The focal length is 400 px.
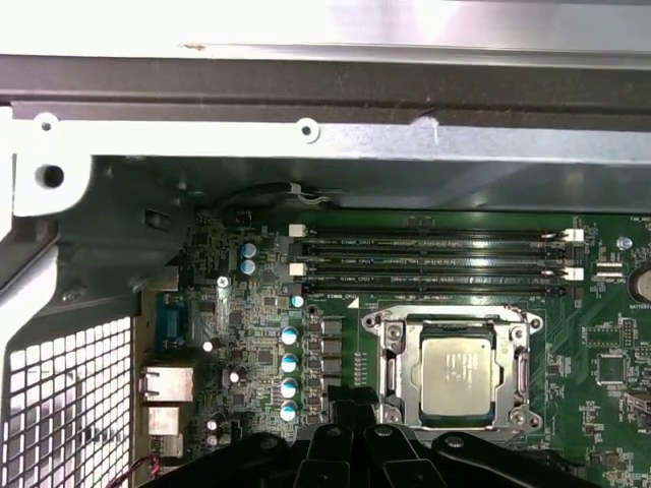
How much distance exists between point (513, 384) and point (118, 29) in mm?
313

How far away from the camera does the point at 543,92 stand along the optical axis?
0.252 ft

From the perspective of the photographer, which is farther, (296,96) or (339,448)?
(339,448)

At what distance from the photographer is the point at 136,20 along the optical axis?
0.810 feet

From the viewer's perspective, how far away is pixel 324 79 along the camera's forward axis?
0.076m

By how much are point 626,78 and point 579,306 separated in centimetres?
18.6

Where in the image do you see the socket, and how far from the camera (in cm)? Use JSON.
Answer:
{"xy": [416, 356], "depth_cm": 21.8}

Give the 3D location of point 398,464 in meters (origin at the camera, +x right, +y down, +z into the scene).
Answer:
(0.017, 0.049, 0.092)

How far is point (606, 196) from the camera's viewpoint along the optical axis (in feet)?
0.578

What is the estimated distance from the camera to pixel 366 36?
9.88 inches

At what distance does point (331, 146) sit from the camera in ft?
0.255

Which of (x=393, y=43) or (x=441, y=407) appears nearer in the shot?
(x=441, y=407)

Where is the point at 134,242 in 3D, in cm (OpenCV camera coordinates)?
(-6.3, -0.2, 13.2)

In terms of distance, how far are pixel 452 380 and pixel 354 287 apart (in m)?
0.073

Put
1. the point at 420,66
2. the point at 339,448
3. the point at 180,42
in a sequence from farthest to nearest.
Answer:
the point at 180,42 → the point at 339,448 → the point at 420,66

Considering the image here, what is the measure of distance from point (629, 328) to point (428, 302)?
118 mm

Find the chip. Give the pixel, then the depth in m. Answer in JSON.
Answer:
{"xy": [457, 379], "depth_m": 0.218}

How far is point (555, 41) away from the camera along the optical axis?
25.1cm

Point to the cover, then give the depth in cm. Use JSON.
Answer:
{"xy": [392, 377], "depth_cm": 21.9}

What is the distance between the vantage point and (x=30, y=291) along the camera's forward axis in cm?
9.1
